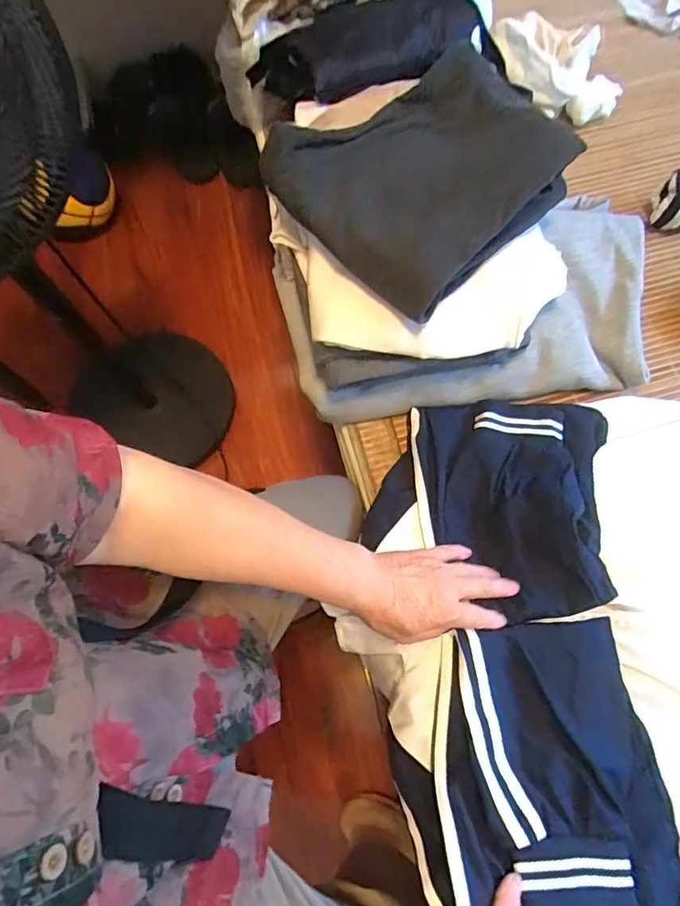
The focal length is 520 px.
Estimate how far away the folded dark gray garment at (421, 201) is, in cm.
47.8
